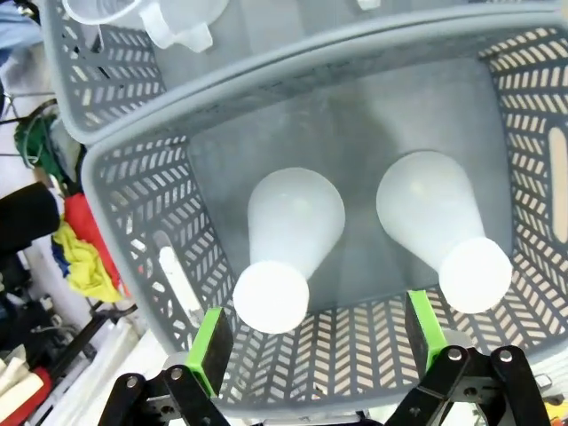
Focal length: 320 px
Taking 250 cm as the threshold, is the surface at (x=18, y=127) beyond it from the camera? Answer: No
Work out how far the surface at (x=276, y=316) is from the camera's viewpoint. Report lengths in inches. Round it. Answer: 6 in
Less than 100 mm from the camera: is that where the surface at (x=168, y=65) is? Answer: No
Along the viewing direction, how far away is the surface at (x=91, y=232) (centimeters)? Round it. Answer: 118 cm
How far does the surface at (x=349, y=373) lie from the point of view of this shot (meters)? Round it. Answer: 0.23 m
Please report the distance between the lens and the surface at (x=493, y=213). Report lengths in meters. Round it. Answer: 0.26 m
